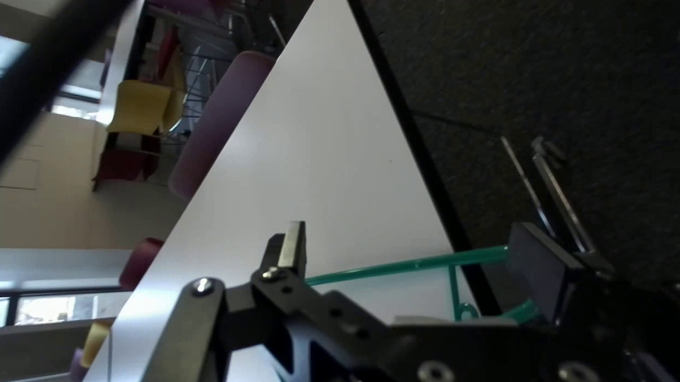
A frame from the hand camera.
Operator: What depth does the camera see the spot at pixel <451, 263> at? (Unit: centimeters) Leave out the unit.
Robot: 27.5
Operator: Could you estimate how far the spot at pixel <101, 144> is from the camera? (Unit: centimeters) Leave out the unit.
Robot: 286.6
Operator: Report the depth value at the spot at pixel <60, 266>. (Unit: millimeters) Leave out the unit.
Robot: 2684
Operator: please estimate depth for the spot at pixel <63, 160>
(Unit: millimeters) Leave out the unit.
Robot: 2762
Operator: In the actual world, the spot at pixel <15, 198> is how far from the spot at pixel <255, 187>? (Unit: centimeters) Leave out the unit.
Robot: 278.5
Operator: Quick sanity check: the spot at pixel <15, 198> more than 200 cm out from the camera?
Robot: yes
